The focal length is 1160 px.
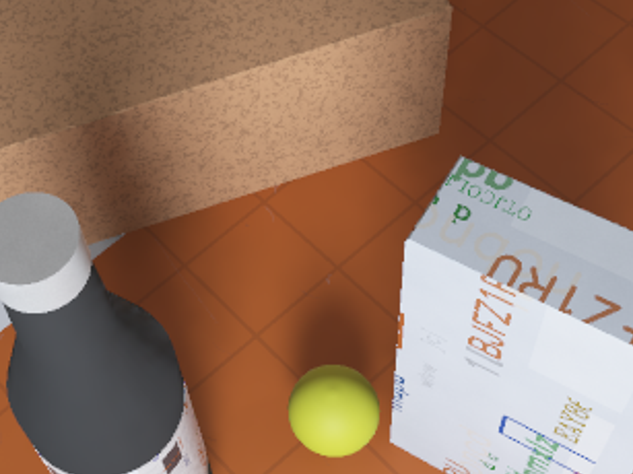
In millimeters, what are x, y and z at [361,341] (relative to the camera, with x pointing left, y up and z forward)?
(-21, -49, 551)

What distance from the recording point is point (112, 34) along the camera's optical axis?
52.5cm

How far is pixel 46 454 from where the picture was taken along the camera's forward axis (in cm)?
39.1

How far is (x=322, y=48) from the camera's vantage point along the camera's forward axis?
51.7 cm

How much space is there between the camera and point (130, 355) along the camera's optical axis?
36.7 cm

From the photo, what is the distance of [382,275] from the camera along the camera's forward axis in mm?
568

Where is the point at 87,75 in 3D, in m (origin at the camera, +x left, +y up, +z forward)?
(0.103, 0.073, 0.513)

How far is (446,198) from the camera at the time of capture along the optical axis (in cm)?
37.8

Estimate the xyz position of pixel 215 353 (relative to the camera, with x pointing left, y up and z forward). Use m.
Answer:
(0.048, -0.055, 0.549)

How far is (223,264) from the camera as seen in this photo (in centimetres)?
57.3

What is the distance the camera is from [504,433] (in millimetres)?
450

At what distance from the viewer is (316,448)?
50.1 cm
